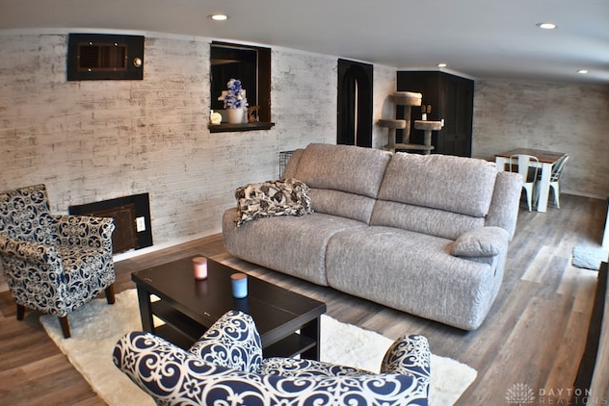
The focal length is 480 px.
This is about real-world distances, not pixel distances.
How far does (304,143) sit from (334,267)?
113 inches

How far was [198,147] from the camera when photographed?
480 centimetres

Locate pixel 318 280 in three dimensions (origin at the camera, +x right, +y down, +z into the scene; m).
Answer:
(0.11, 0.59, 3.60)

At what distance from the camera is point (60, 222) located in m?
3.32

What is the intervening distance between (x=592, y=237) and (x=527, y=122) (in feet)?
12.5

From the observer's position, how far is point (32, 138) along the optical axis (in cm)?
366

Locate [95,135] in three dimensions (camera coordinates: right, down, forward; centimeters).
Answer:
(-176, -57, 402)

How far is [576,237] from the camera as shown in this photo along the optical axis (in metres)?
5.20

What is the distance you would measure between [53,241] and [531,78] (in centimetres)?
740

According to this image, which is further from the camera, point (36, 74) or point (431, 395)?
point (36, 74)

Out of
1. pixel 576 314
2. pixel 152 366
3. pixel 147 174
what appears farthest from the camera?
pixel 147 174

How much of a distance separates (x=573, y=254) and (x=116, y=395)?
418 centimetres

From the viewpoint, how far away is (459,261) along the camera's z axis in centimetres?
299

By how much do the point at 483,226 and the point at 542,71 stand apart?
13.3 ft

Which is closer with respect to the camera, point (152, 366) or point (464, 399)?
point (152, 366)

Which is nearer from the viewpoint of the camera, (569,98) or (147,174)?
(147,174)

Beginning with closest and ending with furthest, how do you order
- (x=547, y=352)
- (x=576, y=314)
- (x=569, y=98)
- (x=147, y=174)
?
(x=547, y=352) < (x=576, y=314) < (x=147, y=174) < (x=569, y=98)

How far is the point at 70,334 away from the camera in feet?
9.60

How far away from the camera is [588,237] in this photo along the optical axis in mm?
5203

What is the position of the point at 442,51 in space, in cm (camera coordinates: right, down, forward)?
(147, -161, 506)

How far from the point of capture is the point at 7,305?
3.40 metres

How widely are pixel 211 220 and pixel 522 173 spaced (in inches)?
168

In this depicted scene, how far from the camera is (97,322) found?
3.08 m
